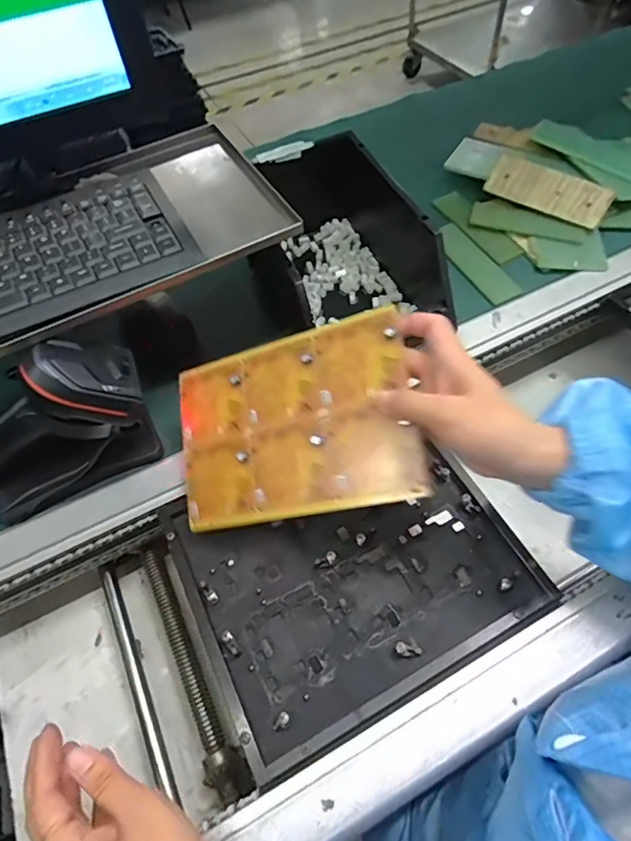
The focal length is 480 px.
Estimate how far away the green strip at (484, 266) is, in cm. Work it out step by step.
Endpoints: (440, 229), (511, 300)
Actual size: about 12.6 cm
Size in the image = sqrt((511 - 440)^2 + (300 - 229)^2) = 100 px
Depth = focal length * actual size / size in the image = 480 * 12.6 / 100 = 60.5 cm
